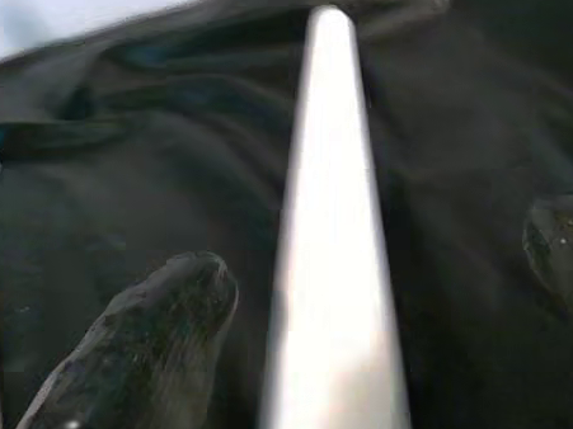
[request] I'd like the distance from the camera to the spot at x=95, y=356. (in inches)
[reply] Roughly 2.7 inches.
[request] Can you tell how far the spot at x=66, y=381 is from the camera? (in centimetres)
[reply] Roughly 6.5 centimetres.
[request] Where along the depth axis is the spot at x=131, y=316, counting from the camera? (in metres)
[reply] Roughly 0.074 metres.
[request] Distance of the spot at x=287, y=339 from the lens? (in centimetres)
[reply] Roughly 13.0 centimetres.
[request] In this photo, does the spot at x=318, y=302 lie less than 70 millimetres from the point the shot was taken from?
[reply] No.
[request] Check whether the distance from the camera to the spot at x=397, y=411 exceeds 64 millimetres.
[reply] Yes.
